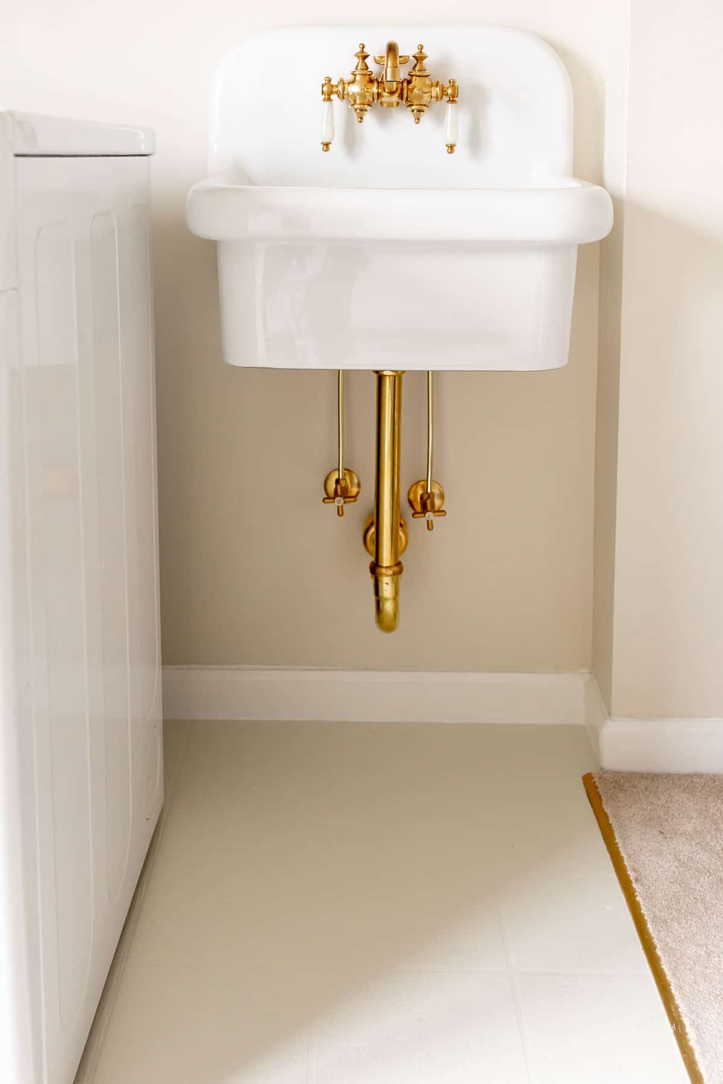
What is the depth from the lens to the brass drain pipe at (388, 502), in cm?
172.9
